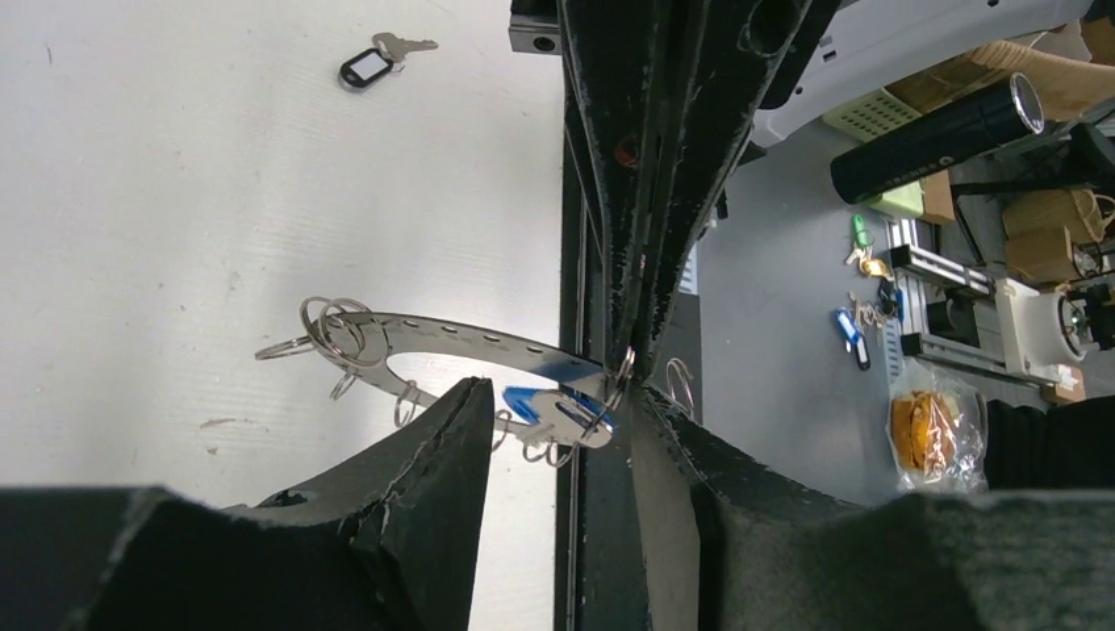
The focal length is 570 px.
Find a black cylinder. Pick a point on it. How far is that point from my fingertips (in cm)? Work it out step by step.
Where the fingertips would meet: at (559, 391), depth ≈ 14.9 cm
Black cylinder: at (993, 117), depth ≈ 60.4 cm
Forward = object depth - fingertip depth = 60.4 - 14.9 = 45.5 cm
Right of the fingertips ≈ 46.1 cm
Down from the fingertips ≈ -23.6 cm
Distance = √(forward² + right² + down²) = √(45.5² + 46.1² + (-23.6)²) = 68.9 cm
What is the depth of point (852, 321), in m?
0.701
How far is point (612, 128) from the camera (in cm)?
11.1
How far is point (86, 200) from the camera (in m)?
0.319
